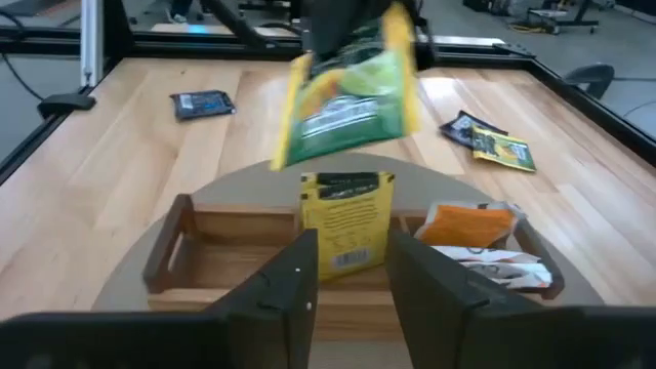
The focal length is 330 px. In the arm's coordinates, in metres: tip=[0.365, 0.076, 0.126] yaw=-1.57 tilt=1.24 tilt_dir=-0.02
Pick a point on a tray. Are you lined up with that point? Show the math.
Tray: at (238, 228)
Spot straight below the gripper: below the image
Error right in the image ≈ -0.071 m
Error up in the image ≈ 0.101 m
Image right, in the arm's axes = (cos(yaw), sin(yaw)) = (cos(-1.57), sin(-1.57)) = (0.001, -1.000)
Image up, in the arm's axes = (-sin(yaw), cos(yaw)) = (1.000, 0.001)
Move = error right * image right + error up * image up = -0.071 * (0.001, -1.000) + 0.101 * (1.000, 0.001) = (0.101, 0.071) m
New position = tip + move = (0.365, 0.076) + (0.101, 0.071) = (0.466, 0.147) m
Length of the move = sqrt(0.101^2 + 0.071^2) = 0.123 m
Lined up (within 0.02 m)? 0.123 >= 0.02, so no
